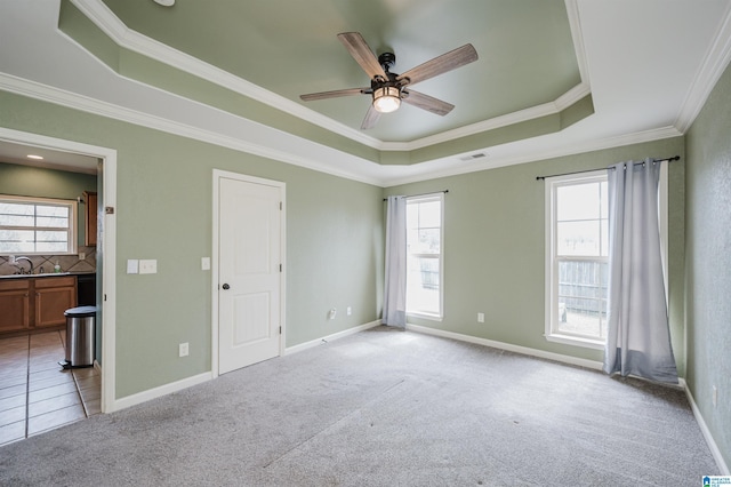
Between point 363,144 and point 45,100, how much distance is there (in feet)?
10.00

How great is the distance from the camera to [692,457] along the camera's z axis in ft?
6.61

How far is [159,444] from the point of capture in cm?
217

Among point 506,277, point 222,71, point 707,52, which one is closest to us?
point 707,52

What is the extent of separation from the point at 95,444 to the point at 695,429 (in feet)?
14.2

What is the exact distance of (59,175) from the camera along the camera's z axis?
513cm

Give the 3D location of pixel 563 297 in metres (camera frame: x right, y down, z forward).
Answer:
(2.39, 0.65, 3.74)

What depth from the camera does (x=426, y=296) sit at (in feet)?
16.5

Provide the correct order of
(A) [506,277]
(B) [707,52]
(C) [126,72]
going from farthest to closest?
(A) [506,277] > (C) [126,72] > (B) [707,52]

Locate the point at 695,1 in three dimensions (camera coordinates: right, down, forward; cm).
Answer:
(159, -117, 150)

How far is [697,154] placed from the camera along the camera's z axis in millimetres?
2537

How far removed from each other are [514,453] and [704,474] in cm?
105

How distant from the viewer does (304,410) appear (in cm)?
261

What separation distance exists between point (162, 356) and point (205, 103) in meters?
2.30

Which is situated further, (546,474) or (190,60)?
(190,60)

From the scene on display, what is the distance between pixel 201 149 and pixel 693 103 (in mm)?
4291

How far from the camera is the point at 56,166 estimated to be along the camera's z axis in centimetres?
490

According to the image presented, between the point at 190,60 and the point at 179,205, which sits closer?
the point at 190,60

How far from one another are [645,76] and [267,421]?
3737 mm

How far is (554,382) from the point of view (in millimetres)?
3131

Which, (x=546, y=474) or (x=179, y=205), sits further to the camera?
(x=179, y=205)

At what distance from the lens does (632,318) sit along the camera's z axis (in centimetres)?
315

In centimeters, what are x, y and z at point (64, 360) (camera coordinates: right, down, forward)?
(-356, 139, 368)
